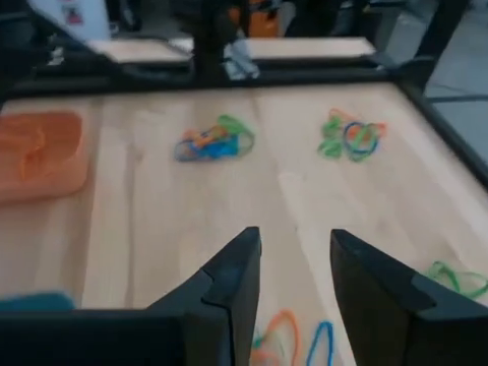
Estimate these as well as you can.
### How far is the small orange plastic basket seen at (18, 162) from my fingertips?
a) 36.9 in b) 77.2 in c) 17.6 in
c)

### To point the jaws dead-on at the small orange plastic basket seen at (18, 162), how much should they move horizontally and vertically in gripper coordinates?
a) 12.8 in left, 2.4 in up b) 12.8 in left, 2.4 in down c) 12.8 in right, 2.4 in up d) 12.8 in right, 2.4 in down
b)

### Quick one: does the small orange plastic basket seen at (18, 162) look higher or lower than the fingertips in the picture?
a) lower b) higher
b)

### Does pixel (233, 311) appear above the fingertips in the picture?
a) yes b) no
b)

